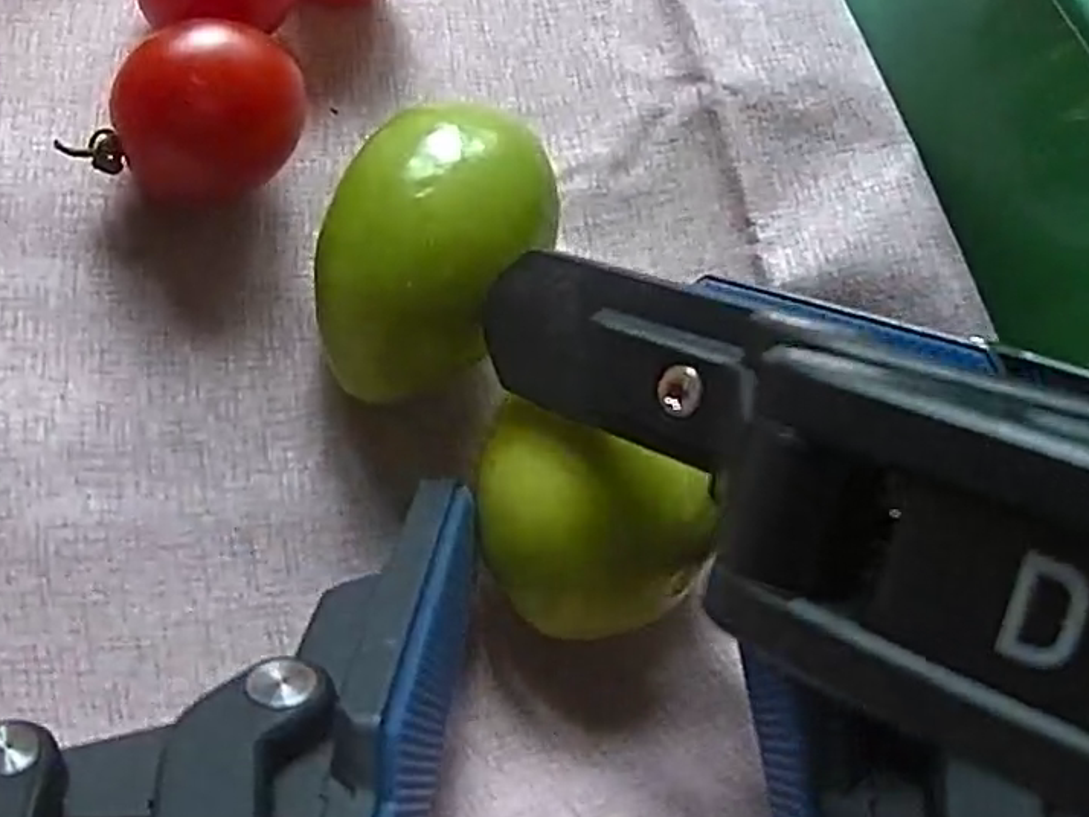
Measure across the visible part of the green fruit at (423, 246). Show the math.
Real size ≈ 4.4 cm
Opposite edges: (338, 383), (506, 115)
Size in the image = sqrt((506 - 338)^2 + (383 - 115)^2) = 316 px
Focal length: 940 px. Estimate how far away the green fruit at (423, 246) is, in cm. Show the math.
Depth = focal length * real size / size in the image = 940 * 4.4 / 316 = 13.1 cm
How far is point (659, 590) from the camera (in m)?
0.111
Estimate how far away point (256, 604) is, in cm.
11.3
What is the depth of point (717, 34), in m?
0.188
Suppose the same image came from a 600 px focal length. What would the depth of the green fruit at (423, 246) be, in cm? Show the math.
Depth = focal length * real size / size in the image = 600 * 4.4 / 316 = 8.4 cm
